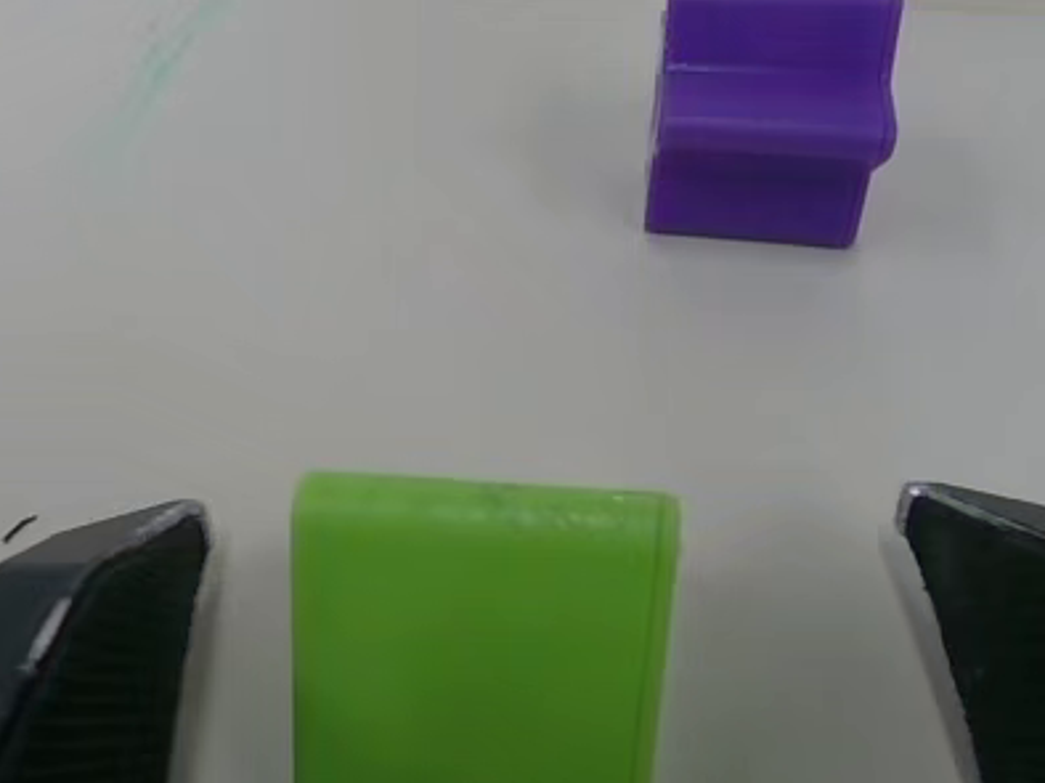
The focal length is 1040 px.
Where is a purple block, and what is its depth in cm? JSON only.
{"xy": [775, 112], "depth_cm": 13.5}
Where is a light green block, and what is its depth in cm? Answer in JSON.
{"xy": [481, 670], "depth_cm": 8.2}
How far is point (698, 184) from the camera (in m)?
0.14
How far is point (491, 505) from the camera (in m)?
0.08
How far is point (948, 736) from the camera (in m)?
0.09
